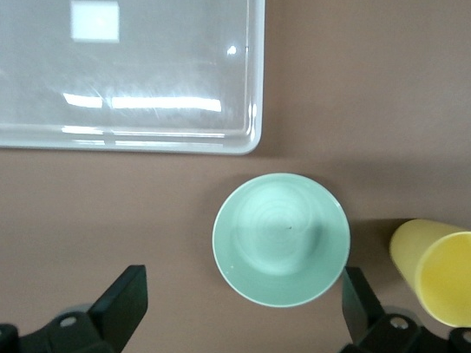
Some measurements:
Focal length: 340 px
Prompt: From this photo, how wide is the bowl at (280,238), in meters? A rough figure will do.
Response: It's about 0.12m across.

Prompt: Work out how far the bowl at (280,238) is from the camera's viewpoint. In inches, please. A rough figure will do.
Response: 13in or so.

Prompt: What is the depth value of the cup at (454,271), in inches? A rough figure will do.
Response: Looks like 12in.

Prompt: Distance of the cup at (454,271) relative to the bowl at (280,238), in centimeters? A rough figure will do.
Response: Looks like 16cm.

